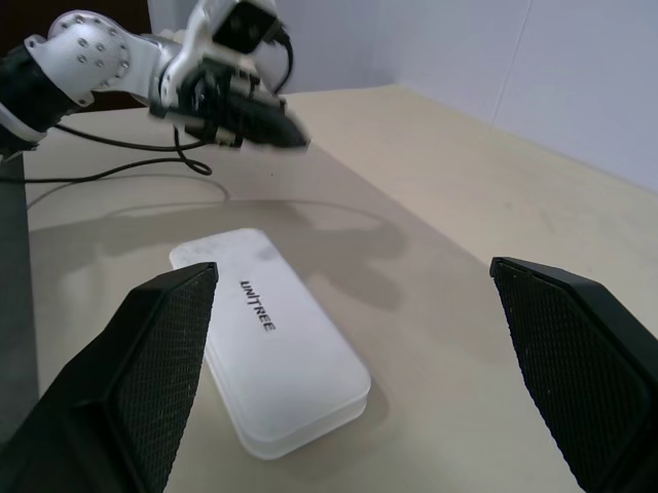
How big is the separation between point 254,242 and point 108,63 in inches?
7.10

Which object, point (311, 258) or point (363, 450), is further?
point (311, 258)

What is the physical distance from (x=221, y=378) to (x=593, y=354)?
23.4 cm

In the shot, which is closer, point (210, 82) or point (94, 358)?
point (94, 358)

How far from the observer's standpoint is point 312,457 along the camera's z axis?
234 mm

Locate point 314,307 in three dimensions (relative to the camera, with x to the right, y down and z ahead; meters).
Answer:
(-0.007, 0.047, 0.306)

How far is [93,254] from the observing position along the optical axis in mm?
356

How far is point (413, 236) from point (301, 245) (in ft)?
0.389

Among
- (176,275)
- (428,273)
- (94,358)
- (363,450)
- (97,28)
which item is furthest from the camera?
(428,273)

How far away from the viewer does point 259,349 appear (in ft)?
0.904

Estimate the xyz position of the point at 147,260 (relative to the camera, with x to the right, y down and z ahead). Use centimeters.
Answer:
(-15.4, 1.3, 35.3)

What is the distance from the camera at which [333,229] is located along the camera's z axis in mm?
416

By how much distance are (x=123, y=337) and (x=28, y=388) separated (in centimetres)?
25.0

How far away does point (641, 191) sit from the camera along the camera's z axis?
0.558 meters

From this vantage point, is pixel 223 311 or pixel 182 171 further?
pixel 182 171

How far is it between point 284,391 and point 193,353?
0.588 feet

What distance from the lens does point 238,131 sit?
0.295 metres

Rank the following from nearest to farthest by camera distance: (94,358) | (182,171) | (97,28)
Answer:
(94,358), (97,28), (182,171)

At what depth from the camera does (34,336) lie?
28.1cm

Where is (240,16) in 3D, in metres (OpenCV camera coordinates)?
(-0.059, -0.162, 0.284)

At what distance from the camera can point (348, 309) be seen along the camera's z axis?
0.325 meters

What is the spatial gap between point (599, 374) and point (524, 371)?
2.3 centimetres

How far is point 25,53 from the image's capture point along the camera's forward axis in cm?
29.8
